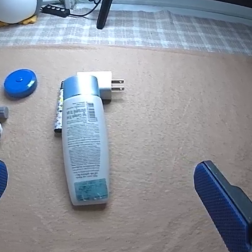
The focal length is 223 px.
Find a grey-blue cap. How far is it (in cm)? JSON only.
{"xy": [81, 87], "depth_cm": 25.6}
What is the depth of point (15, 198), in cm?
21.0
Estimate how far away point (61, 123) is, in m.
0.241
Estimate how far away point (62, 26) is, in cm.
42.9
